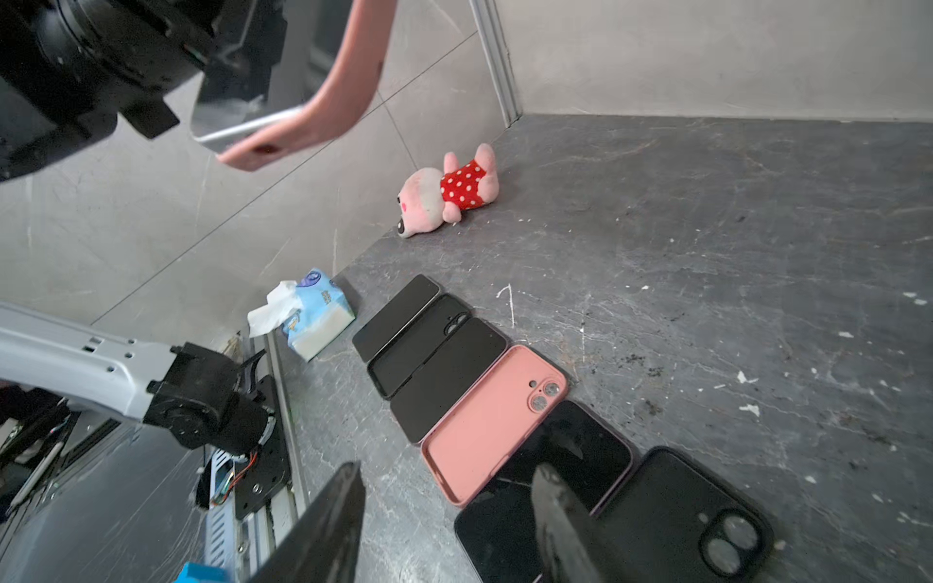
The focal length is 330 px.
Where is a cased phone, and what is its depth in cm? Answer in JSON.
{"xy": [406, 304], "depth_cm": 49.5}
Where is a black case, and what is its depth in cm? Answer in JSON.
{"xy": [390, 369], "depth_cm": 42.8}
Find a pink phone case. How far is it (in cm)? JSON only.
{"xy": [484, 428], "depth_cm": 32.2}
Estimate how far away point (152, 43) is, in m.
0.138
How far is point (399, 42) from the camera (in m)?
0.645
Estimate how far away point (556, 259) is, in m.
0.424
